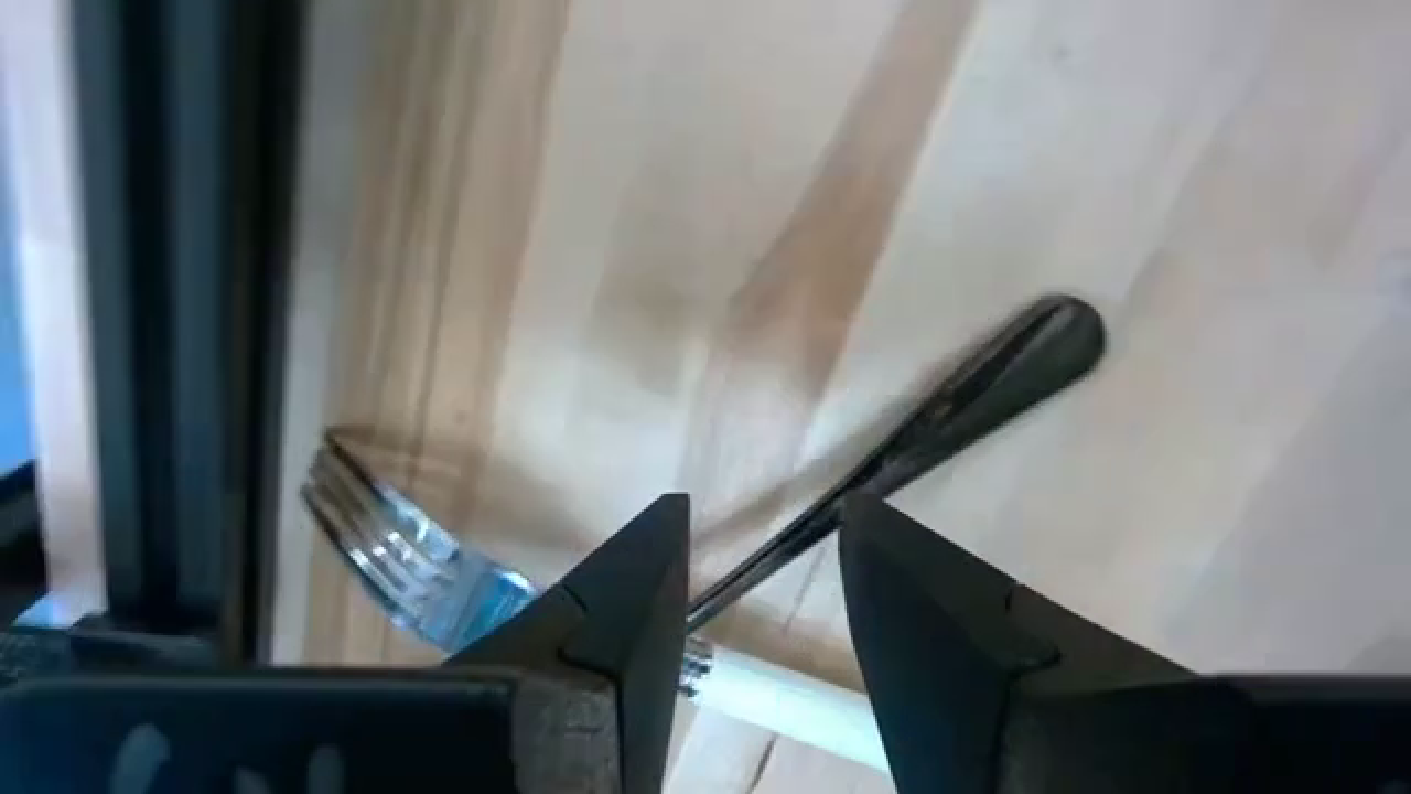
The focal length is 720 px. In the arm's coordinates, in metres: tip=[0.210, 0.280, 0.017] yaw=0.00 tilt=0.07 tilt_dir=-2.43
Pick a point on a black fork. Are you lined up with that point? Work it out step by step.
Black fork: at (927, 431)
Spot straight below the gripper: (772, 457)
Error right in the image ~ 0.028 m
Error up in the image ~ 0.007 m
Image right, in the arm's axes = (cos(yaw), sin(yaw)) = (cos(0.00), sin(0.00)) = (1.000, 0.000)
Image up, in the arm's axes = (-sin(yaw), cos(yaw)) = (0.000, 1.000)
Move = error right * image right + error up * image up = 0.028 * (1.000, 0.000) + 0.007 * (0.000, 1.000) = (0.028, 0.007) m
New position = tip + move = (0.210, 0.280) + (0.028, 0.007) = (0.238, 0.287) m
Length of the move = sqrt(0.028**2 + 0.007**2) = 0.029 m
Lined up (within 0.02 m)? 0.029 >= 0.02, so no
